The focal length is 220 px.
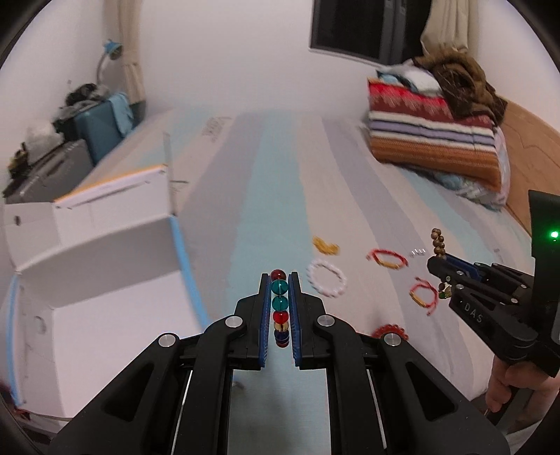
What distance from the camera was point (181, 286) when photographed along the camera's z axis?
12.49 inches

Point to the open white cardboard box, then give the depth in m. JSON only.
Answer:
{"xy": [98, 265], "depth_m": 0.240}

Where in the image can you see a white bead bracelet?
(326,279)

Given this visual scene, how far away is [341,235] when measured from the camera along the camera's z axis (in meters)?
0.45

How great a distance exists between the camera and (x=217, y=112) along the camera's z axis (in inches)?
39.50

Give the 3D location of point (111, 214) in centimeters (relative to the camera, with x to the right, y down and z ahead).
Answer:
(-39.2, -3.8, 39.4)

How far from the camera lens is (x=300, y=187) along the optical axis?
1.914ft

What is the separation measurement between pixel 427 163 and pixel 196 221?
88.6 centimetres

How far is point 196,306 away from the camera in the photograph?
0.18 meters

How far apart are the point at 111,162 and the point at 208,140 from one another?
431mm

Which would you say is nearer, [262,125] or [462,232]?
[462,232]

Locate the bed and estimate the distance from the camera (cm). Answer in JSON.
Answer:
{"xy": [273, 182], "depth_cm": 59.3}

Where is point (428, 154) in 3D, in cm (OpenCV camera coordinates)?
(61.3, -31.0, 68.4)

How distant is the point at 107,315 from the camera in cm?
25.1

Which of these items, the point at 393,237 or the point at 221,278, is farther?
the point at 393,237

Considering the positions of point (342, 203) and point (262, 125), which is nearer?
point (342, 203)

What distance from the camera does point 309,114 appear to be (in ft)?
3.49

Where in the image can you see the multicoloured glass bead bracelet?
(280,308)

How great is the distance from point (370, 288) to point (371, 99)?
0.84m

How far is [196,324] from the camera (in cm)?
27.6

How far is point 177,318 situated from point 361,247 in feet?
1.20
